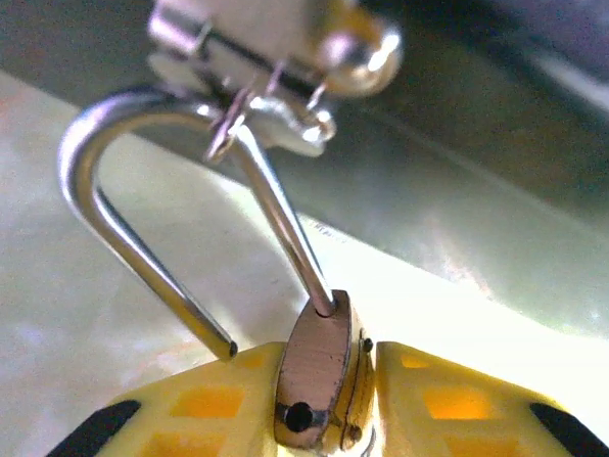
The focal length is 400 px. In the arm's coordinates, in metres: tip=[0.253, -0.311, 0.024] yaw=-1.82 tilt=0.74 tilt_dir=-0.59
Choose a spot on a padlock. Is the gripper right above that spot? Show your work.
Padlock: pixel (318, 379)
Where the gripper would land: (331, 336)
Gap right in the image: about -0.008 m
Gap up in the image: about -0.005 m
Image right, in the arm's axes = (cos(yaw), sin(yaw)) = (cos(-1.82), sin(-1.82)) = (-0.247, -0.969)
Image up, in the arm's axes = (-sin(yaw), cos(yaw)) = (0.969, -0.247)
Move = gap right * image right + gap up * image up = -0.008 * (-0.247, -0.969) + (-0.005) * (0.969, -0.247) = (-0.003, 0.009) m
Goal = tip + move = (0.253, -0.311) + (-0.003, 0.009) = (0.250, -0.302) m
Length of the move = sqrt((-0.003)^2 + 0.009^2) = 0.009 m
Lined up (within 0.02 m)? 0.009 < 0.02, so yes
